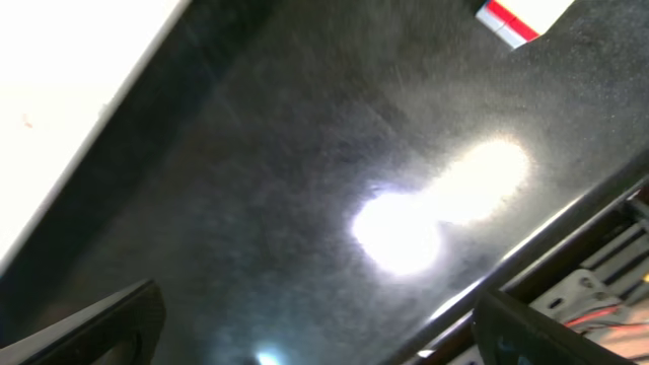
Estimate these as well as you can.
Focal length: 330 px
Prompt: Tell me how far into the scene the spot at pixel (624, 306) sits, measured from the camera.
A: 31.6 cm
B: 85.7 cm
C: 52.1 cm
D: 19.2 cm
Response: A: 31.6 cm

Prompt: Tell me how far into the scene the spot at pixel (393, 247) sits, measured from the camera.
A: 35.5 cm
B: 19.7 cm
Response: A: 35.5 cm

Prompt: Tell me how far into the scene the spot at pixel (208, 322) sits, measured from the camera.
A: 79.7 cm
B: 40.3 cm
Response: B: 40.3 cm

Prompt: Tell me how far into the scene the spot at pixel (57, 34) sits, measured from the camera.
A: 13.5 cm
B: 3.3 cm
C: 27.4 cm
D: 6.6 cm
Response: C: 27.4 cm

Prompt: Tell me how far into the scene the spot at pixel (541, 337) sits, measured from the camera.
A: 4.1 cm
B: 7.2 cm
C: 22.5 cm
D: 12.7 cm
Response: B: 7.2 cm

Prompt: Tell me how far into the scene the spot at pixel (629, 145) sits, measured from the camera.
A: 15.7 cm
B: 30.5 cm
Response: B: 30.5 cm

Prompt: Is the spot at pixel (99, 62) out past 60 cm from the camera?
A: Yes
B: No
Response: B: No

Prompt: I'm wondering how far the spot at pixel (541, 337) is from the spot at pixel (57, 34).
A: 19.7 cm
B: 37.1 cm
Response: B: 37.1 cm

